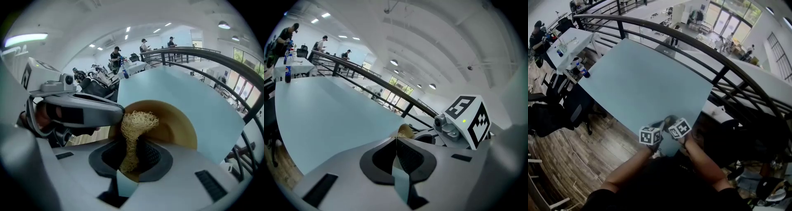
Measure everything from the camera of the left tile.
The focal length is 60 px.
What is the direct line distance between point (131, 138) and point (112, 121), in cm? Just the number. 4.9
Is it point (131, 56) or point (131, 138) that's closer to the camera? point (131, 138)
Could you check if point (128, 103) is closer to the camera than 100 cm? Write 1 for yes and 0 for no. 1
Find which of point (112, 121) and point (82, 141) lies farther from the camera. point (82, 141)
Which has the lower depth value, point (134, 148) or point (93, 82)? point (134, 148)
